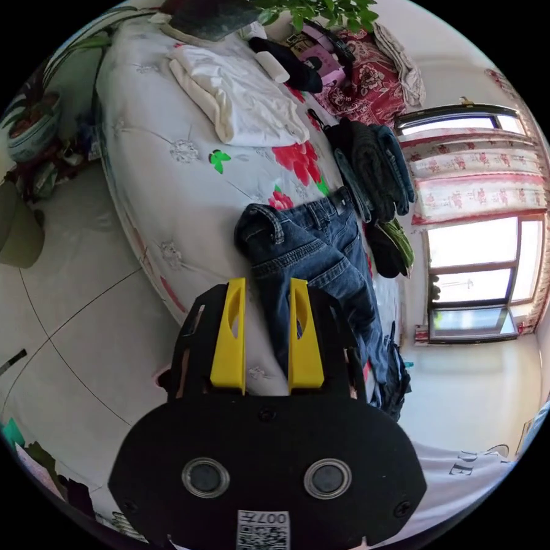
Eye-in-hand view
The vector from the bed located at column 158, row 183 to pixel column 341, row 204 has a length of 45.0 centimetres.
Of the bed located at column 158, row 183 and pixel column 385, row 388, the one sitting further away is pixel column 385, row 388.
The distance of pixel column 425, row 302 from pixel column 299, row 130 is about 267.8 centimetres.
